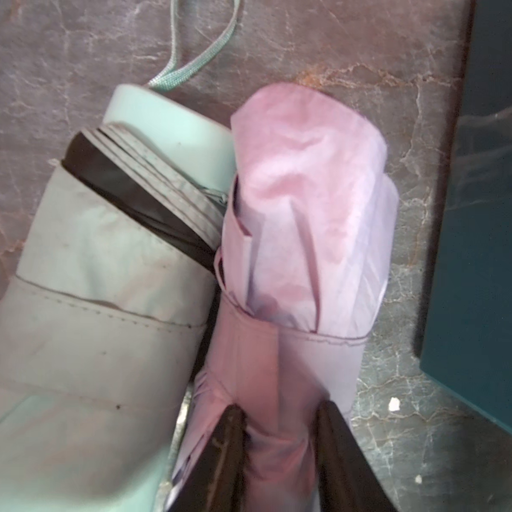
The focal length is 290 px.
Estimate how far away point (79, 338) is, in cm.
9.2
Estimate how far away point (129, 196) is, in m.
0.10
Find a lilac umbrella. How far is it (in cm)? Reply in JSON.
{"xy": [302, 260], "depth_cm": 8.1}
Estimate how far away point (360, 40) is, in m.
0.15
